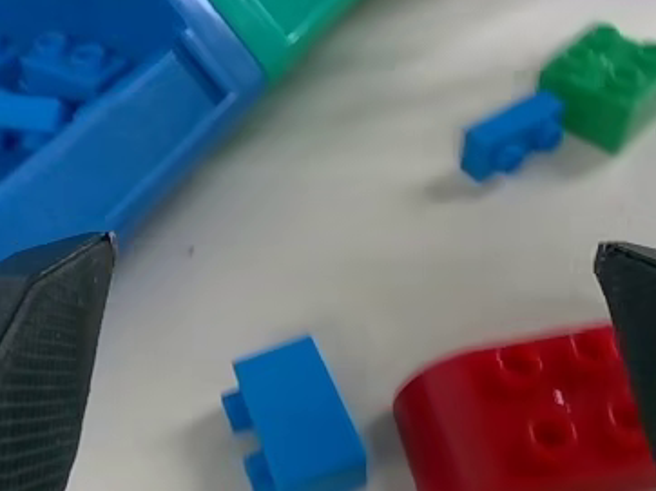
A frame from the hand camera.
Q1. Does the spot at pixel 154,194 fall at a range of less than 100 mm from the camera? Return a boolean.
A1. false

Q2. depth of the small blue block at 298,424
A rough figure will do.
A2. 149 mm

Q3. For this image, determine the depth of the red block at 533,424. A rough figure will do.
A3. 138 mm

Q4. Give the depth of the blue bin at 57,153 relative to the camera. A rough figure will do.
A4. 164 mm

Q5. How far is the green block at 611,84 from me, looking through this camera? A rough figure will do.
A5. 209 mm

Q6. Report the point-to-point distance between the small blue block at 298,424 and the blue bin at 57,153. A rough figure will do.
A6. 83 mm

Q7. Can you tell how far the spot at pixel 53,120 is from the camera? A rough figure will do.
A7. 195 mm

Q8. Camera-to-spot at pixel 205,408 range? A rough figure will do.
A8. 166 mm

